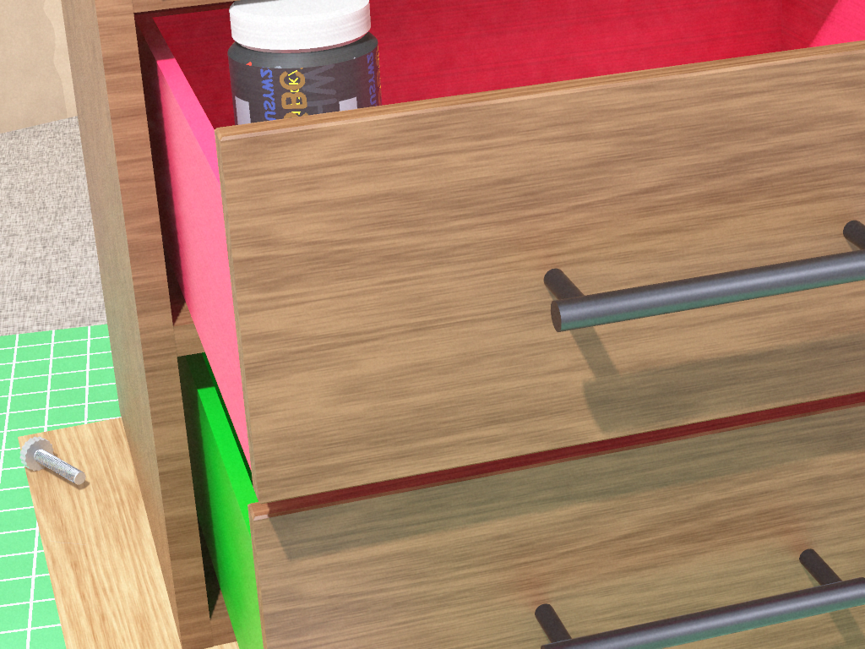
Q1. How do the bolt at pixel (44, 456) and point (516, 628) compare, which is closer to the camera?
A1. point (516, 628)

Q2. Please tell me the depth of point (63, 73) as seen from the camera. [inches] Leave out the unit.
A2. 148.7

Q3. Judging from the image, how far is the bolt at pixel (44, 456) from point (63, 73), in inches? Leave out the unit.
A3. 115.0

